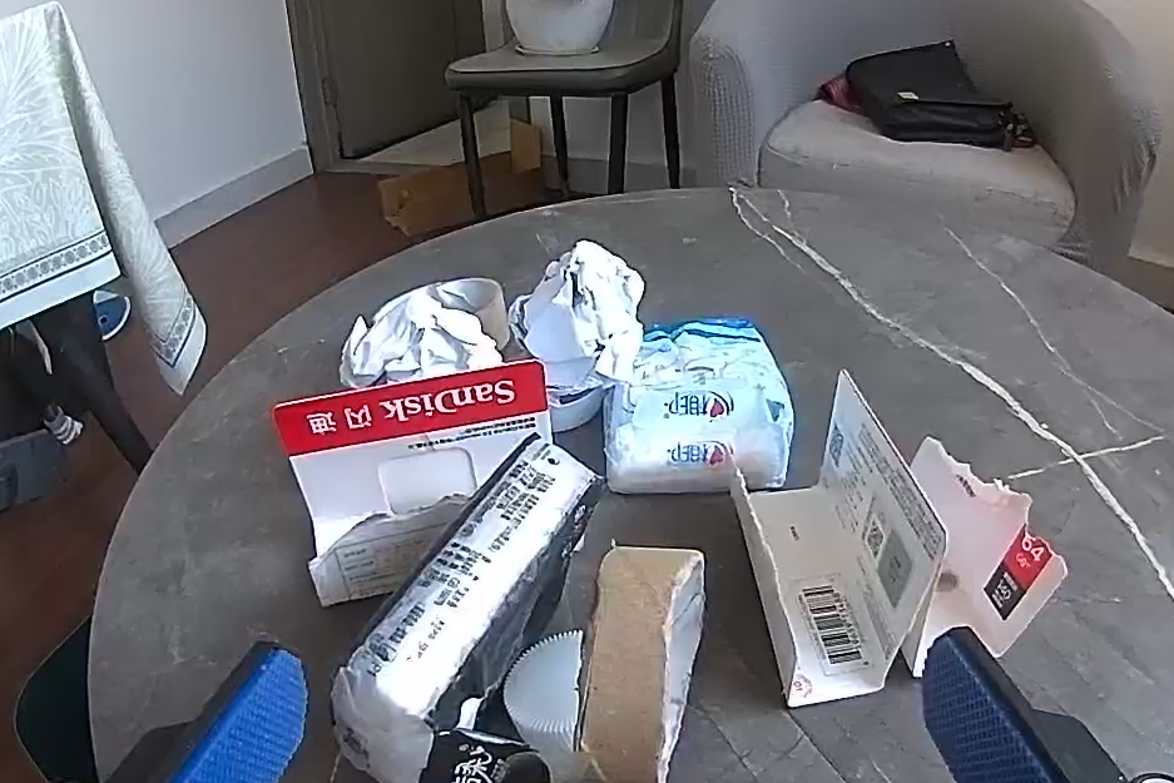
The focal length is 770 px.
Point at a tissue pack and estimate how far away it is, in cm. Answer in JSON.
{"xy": [706, 406], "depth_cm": 23.8}
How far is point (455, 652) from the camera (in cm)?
12.7
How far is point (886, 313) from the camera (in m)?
0.33
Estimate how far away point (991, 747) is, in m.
0.08
